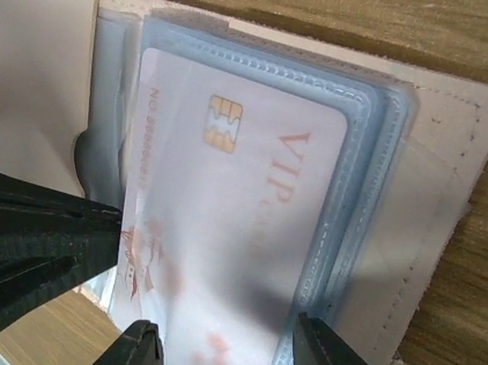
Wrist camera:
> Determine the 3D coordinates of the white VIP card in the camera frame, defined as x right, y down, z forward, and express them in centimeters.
(0.1, -0.7, 9.9)
